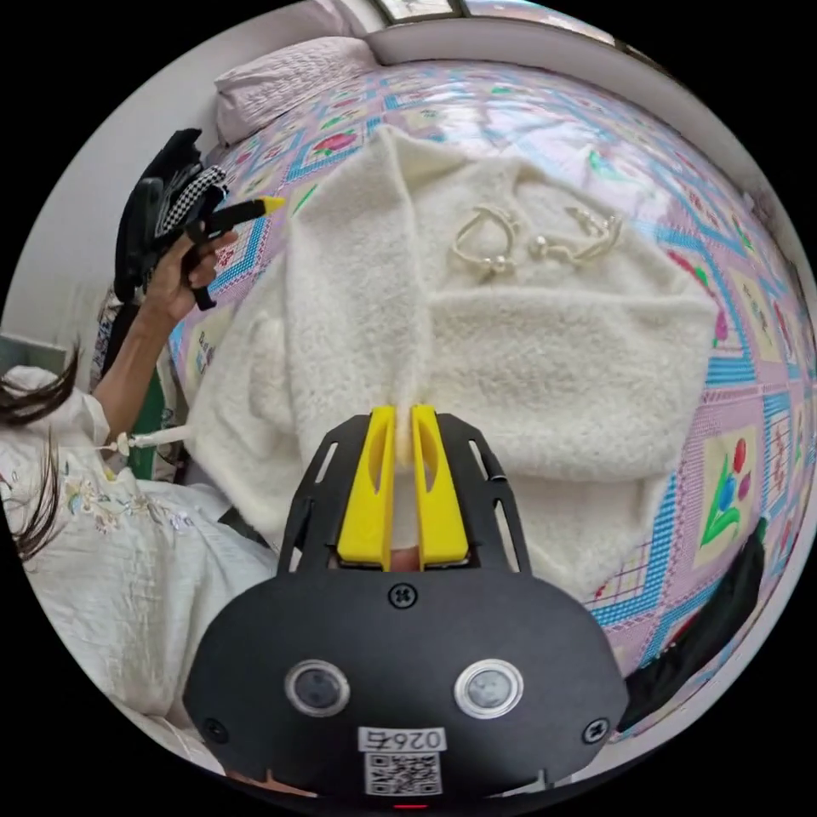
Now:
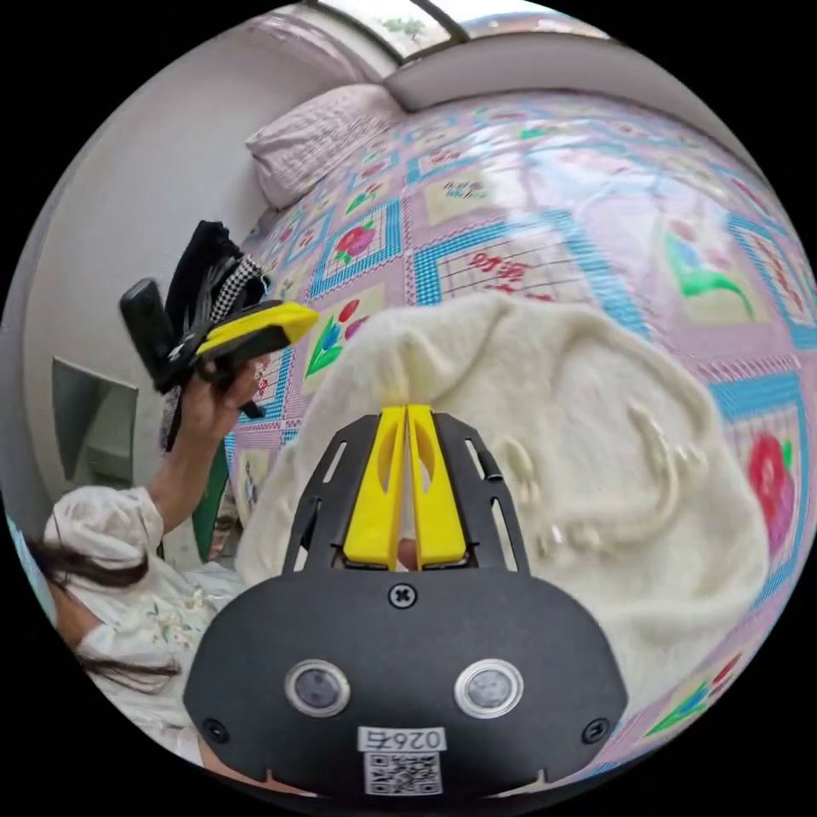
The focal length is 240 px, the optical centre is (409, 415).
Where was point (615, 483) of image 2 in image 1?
[573, 238]
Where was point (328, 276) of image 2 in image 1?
[307, 164]
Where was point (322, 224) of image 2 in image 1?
[291, 140]
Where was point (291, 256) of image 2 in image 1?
[255, 167]
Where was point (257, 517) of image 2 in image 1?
[219, 360]
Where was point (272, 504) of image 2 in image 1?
[244, 328]
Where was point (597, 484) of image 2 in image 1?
[561, 235]
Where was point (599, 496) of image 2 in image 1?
[565, 242]
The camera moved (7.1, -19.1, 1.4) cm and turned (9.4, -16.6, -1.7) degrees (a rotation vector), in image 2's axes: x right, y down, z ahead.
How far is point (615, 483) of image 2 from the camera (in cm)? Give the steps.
In image 1: (573, 238)
Lens distortion: too large to triangulate
Estimated depth ≈ 12.3 cm
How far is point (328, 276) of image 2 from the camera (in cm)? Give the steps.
In image 1: (307, 164)
Lens distortion: too large to triangulate
Estimated depth ≈ 42.7 cm
